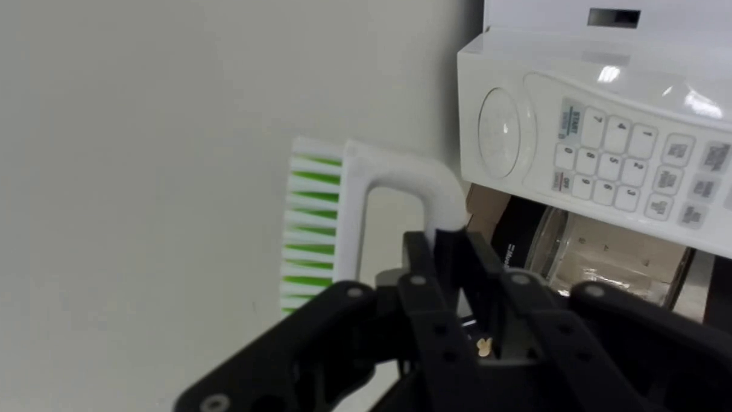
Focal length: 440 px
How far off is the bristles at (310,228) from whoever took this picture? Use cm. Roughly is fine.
18cm
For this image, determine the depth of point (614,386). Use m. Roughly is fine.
0.08m
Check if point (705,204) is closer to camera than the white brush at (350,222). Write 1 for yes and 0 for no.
0
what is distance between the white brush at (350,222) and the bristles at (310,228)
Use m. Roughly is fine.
0.02m
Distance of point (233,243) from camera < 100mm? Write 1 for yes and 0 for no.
0
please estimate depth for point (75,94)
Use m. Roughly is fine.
0.13m
